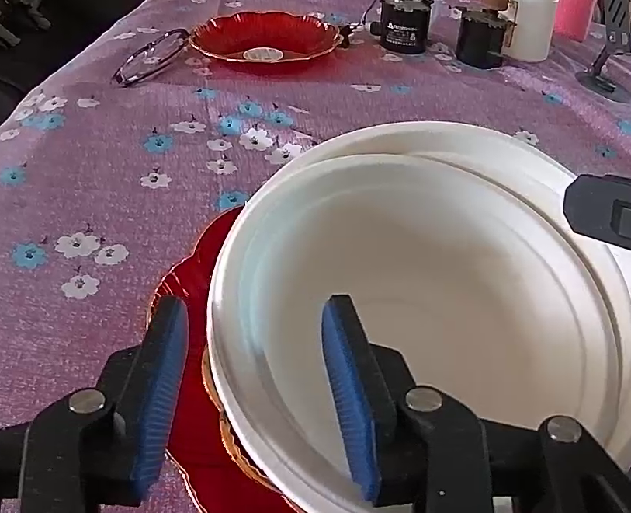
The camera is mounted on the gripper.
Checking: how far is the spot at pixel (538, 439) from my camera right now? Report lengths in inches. 2.9 in
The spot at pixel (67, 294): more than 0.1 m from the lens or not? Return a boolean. true
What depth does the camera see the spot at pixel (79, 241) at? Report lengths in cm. 26.2 cm
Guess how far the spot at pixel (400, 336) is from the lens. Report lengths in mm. 158 mm
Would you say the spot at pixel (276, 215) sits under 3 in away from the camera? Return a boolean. false
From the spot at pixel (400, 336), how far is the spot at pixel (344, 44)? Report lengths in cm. 44.6 cm
